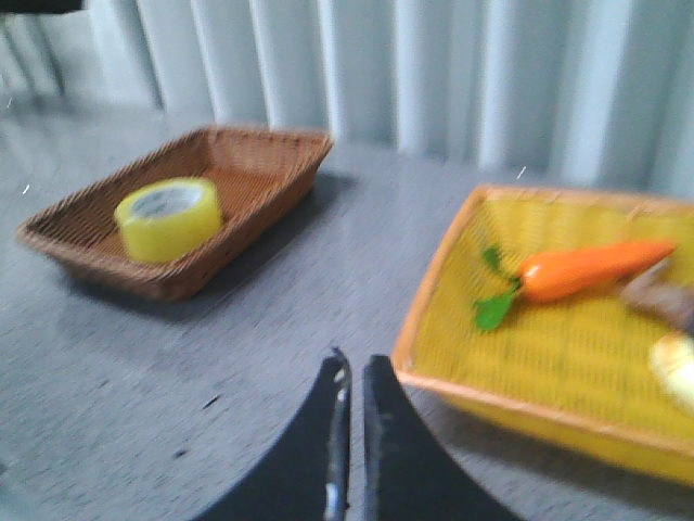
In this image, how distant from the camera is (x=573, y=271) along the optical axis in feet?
1.558

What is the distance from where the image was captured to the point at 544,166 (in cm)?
74.6

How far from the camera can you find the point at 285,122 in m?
0.940

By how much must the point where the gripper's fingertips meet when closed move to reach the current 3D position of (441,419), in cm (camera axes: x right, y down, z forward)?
(6.8, 9.6, 28.4)

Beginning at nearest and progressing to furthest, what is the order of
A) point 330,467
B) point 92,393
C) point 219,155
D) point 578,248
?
point 330,467 → point 92,393 → point 578,248 → point 219,155

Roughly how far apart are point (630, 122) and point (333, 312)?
43.4 centimetres

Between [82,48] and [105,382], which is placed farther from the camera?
[82,48]

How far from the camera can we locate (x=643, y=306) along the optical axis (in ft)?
1.488

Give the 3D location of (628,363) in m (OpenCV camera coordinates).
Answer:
(0.219, 0.090, 0.424)

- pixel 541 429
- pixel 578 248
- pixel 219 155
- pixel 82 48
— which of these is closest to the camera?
pixel 541 429

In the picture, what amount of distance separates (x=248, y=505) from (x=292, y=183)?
0.587 meters

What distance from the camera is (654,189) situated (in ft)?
2.231

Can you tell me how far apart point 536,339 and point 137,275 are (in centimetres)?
36.3

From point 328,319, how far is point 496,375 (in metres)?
0.167

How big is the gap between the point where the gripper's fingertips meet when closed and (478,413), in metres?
0.279

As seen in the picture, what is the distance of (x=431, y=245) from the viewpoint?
603 millimetres

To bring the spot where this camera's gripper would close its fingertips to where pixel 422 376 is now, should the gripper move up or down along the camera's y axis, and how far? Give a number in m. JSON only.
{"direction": "down", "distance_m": 0.053}

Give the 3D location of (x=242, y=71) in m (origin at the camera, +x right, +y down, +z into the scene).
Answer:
(-0.196, -0.320, 0.960)

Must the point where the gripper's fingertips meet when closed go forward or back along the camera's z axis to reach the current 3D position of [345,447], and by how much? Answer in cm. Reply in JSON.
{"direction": "back", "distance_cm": 3.2}

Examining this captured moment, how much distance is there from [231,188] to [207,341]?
30.6 centimetres

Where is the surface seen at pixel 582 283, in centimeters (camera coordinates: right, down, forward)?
(20.7, 3.1, 47.8)

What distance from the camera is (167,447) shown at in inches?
15.98

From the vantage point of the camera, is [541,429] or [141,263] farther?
[141,263]

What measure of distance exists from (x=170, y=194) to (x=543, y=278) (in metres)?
0.432

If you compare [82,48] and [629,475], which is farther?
[82,48]

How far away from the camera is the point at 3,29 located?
125.8 centimetres

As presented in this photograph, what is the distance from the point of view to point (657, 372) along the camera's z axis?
0.407m
